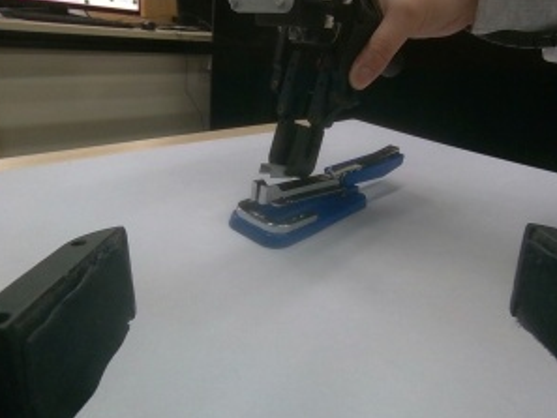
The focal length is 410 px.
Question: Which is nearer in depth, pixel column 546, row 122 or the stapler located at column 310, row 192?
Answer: Of pixel column 546, row 122 and the stapler located at column 310, row 192, nearest the camera position is the stapler located at column 310, row 192.

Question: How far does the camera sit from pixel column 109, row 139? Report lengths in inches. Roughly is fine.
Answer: The depth of pixel column 109, row 139 is 63 in.

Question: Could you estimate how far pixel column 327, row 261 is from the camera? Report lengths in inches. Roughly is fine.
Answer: Along the camera's viewing axis, pixel column 327, row 261 is 11 in out.

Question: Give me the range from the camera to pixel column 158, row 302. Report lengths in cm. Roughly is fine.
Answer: Pixel column 158, row 302 appears at a camera distance of 23 cm.

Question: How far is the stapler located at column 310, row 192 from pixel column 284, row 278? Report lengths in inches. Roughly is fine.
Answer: The estimated distance from pixel column 284, row 278 to the stapler located at column 310, row 192 is 4 in.

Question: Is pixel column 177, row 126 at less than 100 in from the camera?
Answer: Yep

